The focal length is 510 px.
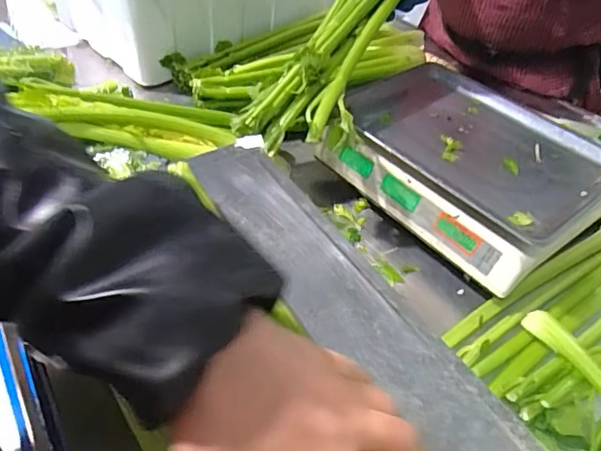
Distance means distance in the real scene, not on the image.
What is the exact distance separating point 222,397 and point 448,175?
502 millimetres

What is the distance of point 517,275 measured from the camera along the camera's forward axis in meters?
0.57

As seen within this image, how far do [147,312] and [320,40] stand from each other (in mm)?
559

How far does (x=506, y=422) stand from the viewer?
333mm

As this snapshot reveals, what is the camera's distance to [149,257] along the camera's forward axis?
0.704 feet

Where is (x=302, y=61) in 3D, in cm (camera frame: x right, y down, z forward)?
(0.3, -21.0, 65.2)

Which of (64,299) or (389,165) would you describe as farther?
(389,165)

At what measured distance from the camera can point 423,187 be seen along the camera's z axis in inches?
24.74

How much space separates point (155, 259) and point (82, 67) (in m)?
0.94

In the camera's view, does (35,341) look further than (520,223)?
No

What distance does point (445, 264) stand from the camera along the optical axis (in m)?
0.66

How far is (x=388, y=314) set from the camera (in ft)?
1.27

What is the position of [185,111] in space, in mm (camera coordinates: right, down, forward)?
(-165, -163, 719)

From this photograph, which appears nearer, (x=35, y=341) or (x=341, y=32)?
(x=35, y=341)

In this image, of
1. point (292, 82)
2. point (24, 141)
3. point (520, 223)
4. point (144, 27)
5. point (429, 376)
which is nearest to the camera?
point (24, 141)

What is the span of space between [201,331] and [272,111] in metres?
0.50

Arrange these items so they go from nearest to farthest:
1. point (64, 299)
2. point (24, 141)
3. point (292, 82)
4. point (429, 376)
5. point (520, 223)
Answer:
point (64, 299) < point (24, 141) < point (429, 376) < point (520, 223) < point (292, 82)

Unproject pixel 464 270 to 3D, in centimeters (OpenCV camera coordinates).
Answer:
(19.5, 5.4, 61.4)

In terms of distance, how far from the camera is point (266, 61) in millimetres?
852

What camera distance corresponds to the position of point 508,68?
3.175ft

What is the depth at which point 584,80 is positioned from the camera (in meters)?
0.91

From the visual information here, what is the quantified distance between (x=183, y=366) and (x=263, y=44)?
877mm
